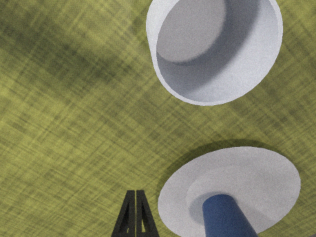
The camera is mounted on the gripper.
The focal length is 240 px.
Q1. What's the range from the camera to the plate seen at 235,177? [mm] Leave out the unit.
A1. 354

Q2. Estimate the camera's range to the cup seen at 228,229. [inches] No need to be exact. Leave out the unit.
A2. 12

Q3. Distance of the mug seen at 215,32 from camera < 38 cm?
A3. yes

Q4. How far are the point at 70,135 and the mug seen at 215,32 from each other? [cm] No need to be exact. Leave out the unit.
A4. 21

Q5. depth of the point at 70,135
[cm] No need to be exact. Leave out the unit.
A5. 30

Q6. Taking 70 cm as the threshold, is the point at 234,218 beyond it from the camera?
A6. no

